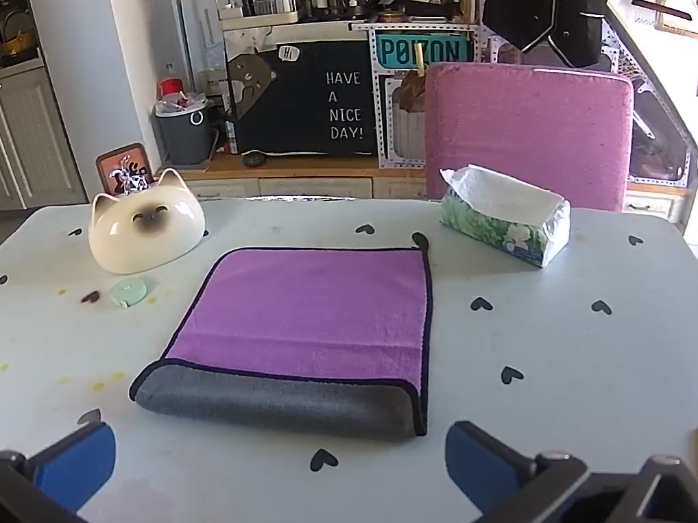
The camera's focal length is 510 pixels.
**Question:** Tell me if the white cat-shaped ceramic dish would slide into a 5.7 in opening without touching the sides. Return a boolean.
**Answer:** True

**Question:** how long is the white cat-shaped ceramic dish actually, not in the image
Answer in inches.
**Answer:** 6.7 in.

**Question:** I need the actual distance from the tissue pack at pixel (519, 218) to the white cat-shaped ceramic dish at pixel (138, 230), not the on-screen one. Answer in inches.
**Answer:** 20.1 in.

